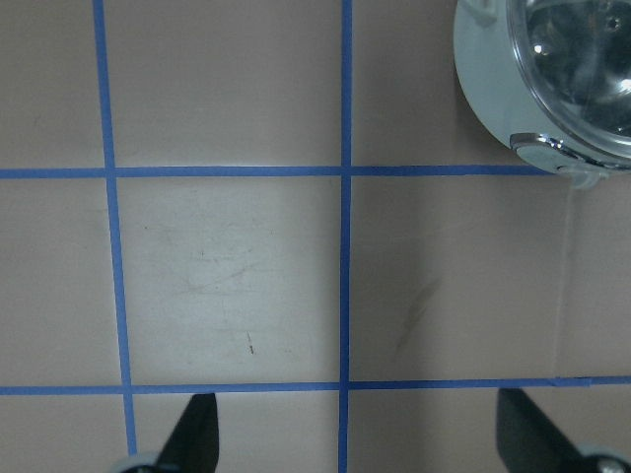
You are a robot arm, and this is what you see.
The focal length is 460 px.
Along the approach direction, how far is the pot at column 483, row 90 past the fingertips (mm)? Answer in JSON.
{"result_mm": 239}
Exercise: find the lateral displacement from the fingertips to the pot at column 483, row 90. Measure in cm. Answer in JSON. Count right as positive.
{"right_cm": 12.6}
